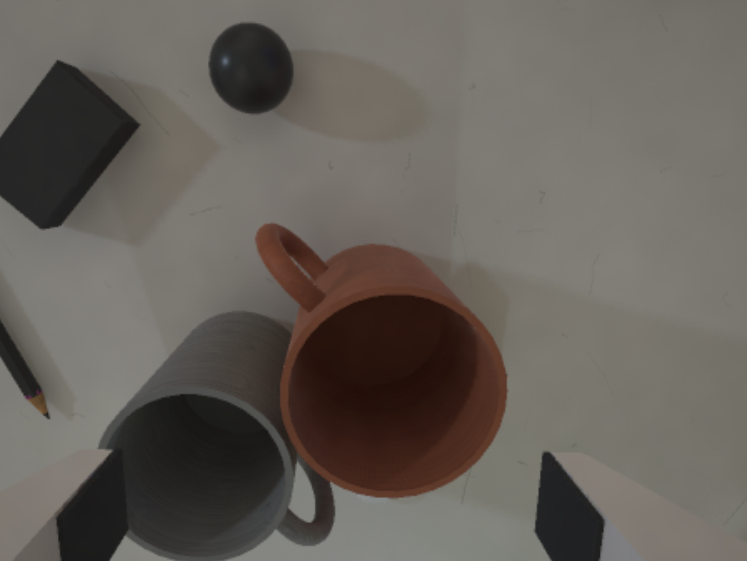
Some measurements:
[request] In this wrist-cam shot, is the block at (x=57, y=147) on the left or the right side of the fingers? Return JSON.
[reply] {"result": "left"}
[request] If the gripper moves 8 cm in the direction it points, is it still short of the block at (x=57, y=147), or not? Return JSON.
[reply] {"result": true}
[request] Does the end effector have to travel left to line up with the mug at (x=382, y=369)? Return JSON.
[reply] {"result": false}
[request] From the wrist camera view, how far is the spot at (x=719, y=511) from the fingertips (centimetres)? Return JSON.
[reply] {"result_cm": 35.6}
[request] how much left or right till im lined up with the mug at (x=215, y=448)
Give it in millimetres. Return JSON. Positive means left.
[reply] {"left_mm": 66}
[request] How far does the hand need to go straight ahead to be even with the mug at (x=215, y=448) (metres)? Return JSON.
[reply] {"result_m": 0.186}
